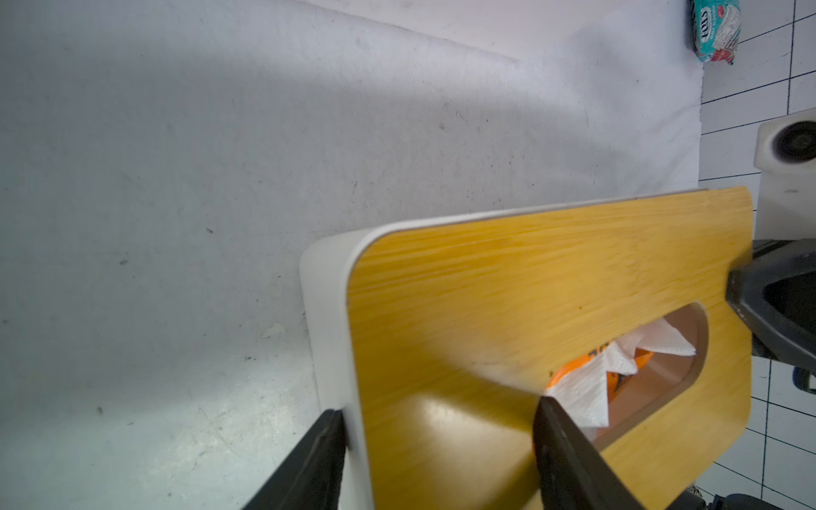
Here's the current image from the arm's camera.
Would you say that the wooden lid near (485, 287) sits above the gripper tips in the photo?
Yes.
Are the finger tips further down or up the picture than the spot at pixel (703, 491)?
Up.
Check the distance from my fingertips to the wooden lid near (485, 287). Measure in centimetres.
5 cm.
